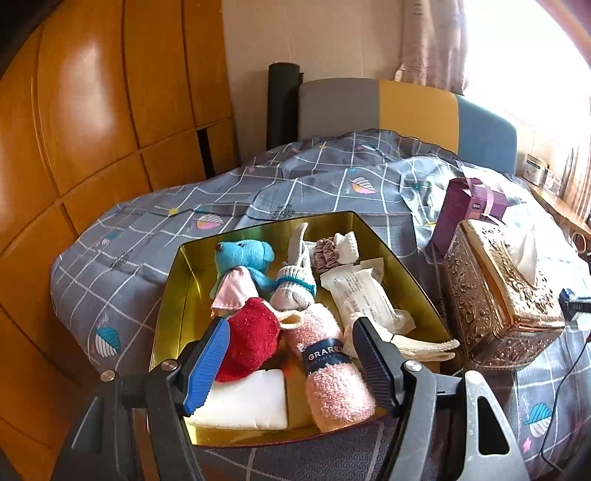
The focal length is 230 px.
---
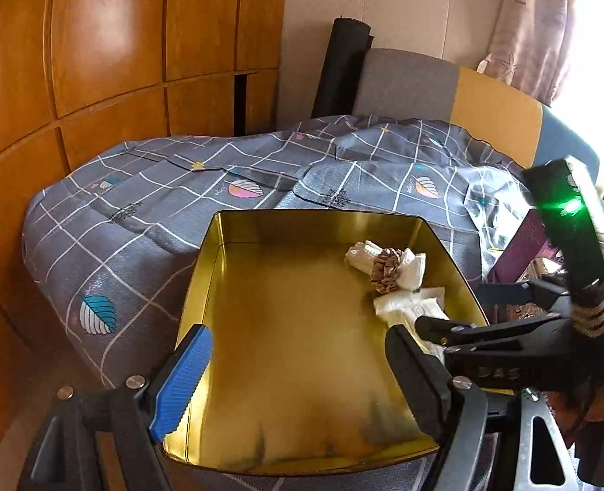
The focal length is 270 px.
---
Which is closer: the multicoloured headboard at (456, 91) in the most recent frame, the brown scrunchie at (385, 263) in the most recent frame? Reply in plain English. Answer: The brown scrunchie, I think.
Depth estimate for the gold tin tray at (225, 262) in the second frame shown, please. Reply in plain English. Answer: About 319 mm.
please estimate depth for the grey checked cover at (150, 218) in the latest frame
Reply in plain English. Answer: Roughly 376 mm from the viewpoint.
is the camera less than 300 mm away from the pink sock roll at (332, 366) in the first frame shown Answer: yes
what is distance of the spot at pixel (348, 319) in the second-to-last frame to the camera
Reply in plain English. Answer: Looks like 218 mm.
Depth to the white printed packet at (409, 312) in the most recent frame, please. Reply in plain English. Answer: 239 mm or so.
